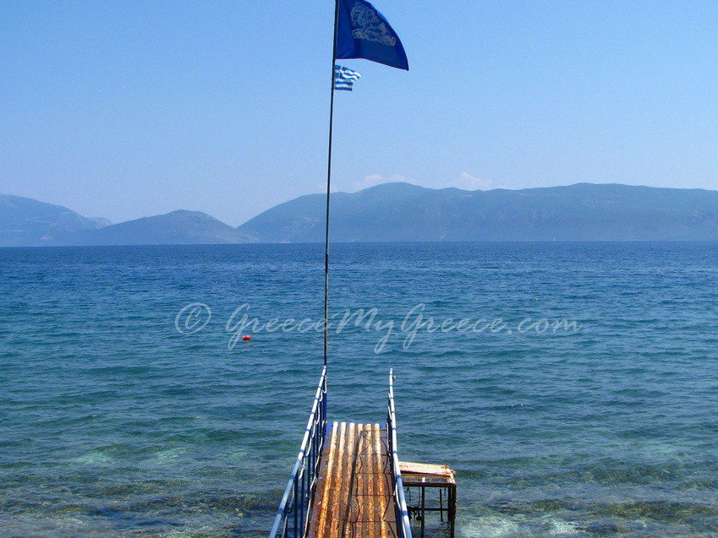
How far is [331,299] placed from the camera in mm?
61578

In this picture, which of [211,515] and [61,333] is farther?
[61,333]

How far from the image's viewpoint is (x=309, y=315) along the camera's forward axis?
48.7 meters

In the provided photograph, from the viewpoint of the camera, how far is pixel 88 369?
28.5 m

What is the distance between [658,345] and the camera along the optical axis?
3369cm

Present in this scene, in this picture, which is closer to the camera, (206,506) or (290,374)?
(206,506)

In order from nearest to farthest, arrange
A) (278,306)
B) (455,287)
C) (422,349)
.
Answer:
(422,349) < (278,306) < (455,287)

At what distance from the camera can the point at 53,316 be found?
4793 cm

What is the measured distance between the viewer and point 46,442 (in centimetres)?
1840

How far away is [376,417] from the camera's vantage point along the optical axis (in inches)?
823

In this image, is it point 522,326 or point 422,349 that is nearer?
point 422,349

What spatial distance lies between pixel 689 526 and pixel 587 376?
13.9 meters

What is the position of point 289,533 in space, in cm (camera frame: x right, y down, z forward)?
(-124, 474, 1286)

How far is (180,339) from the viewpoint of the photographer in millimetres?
36464

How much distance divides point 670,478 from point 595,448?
91.9 inches

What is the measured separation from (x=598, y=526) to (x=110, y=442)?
12.0 m

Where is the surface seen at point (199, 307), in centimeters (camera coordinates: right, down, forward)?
(-1195, 296, 5494)

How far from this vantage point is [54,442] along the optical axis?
18.4 meters

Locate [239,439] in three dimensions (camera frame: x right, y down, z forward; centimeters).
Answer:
(-303, 436, 1848)

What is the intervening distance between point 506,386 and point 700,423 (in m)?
6.59

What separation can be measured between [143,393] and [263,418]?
5.73 meters

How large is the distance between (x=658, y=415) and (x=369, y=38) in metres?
13.5

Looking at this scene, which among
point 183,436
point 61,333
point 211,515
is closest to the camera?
point 211,515
